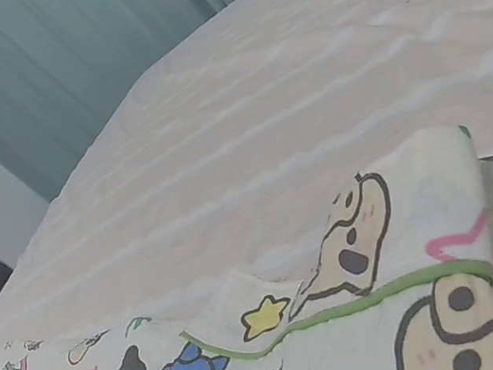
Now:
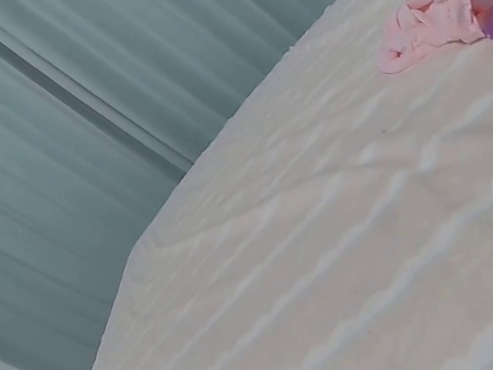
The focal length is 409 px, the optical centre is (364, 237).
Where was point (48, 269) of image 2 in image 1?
[58, 76]
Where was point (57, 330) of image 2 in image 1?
[51, 137]
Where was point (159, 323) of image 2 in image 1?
[141, 138]
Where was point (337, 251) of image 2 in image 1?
[319, 93]
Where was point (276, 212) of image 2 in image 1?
[281, 54]
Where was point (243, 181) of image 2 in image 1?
[265, 25]
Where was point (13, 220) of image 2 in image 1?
[36, 18]
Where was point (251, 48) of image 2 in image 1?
out of view
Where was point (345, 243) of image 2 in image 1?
[328, 88]
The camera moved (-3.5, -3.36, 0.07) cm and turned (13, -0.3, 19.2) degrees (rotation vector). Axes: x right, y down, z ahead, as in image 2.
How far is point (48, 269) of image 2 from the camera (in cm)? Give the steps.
Same point in image 1: (58, 76)
Lens distortion: too large to triangulate
Estimated depth: about 160.9 cm
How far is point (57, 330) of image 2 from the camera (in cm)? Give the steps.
Same point in image 1: (51, 137)
Lens distortion: too large to triangulate
Estimated depth: about 177.4 cm
